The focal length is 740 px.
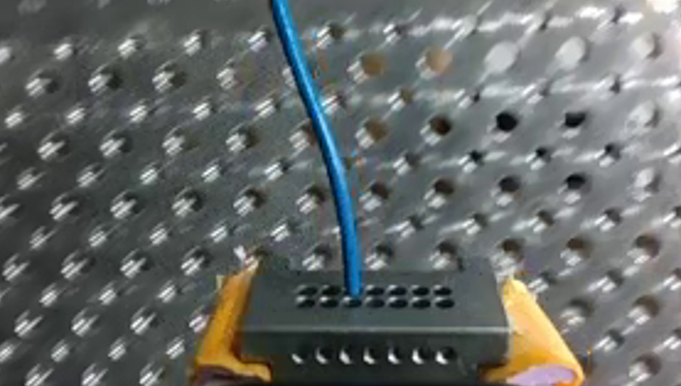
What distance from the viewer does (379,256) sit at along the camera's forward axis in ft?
0.77

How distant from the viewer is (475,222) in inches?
9.05

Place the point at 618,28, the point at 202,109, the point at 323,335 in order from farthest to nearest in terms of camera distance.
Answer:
the point at 202,109 → the point at 618,28 → the point at 323,335

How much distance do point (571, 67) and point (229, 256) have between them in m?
0.12

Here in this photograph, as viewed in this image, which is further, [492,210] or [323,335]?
[492,210]

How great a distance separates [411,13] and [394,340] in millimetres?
127

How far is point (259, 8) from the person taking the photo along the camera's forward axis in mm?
219

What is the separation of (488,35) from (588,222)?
0.07 meters

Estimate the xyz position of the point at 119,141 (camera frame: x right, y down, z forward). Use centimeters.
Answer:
(-6.9, -1.6, 23.4)

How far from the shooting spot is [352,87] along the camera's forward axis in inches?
8.74

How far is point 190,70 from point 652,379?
174 mm

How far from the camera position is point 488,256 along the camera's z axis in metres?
0.23

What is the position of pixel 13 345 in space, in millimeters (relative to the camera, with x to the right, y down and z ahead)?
(-111, 52, 257)

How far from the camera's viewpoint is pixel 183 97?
228 mm

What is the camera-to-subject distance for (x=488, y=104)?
0.22 metres

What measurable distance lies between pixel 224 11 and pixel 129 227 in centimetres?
7.6

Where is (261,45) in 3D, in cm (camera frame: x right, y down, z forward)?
(-2.3, -4.4, 22.3)

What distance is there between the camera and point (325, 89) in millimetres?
223

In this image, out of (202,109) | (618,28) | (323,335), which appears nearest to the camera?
(323,335)

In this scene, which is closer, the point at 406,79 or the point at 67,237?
the point at 406,79

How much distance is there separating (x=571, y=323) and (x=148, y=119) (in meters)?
0.15

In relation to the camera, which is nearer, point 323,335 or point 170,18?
point 323,335

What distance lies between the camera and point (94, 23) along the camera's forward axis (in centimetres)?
22.6
